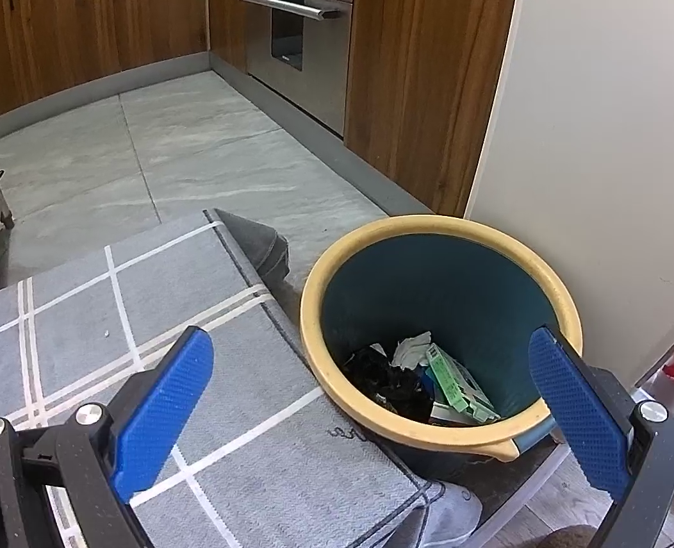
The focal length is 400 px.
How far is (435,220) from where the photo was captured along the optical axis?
0.418 meters

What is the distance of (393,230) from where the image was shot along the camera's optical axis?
1.353 feet

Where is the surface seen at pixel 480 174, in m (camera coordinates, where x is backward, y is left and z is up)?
(-0.439, -0.171, 0.117)

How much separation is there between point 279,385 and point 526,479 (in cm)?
38.7

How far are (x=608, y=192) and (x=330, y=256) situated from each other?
0.277 meters

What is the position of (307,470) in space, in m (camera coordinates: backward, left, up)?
(-0.264, 0.024, -0.145)

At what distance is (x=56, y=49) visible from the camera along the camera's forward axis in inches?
41.97

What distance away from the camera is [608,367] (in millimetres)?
372

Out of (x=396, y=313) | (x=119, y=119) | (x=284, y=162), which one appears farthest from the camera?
(x=119, y=119)

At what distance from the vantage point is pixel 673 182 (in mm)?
240

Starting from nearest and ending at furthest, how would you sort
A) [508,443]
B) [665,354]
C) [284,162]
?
[508,443]
[665,354]
[284,162]

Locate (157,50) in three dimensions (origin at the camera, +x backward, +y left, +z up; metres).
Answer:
(-1.337, 0.781, 0.904)

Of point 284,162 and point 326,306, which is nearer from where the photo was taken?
point 326,306

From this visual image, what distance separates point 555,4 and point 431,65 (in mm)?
307

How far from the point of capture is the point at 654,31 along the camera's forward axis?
193mm

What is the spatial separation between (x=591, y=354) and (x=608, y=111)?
10.90 inches

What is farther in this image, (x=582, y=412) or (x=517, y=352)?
(x=517, y=352)

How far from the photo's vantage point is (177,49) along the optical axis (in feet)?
4.551

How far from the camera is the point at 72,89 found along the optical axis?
121.7cm

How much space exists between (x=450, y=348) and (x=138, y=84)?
160.1 centimetres

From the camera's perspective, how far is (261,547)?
0.725 ft

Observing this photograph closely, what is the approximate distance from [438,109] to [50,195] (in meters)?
1.010
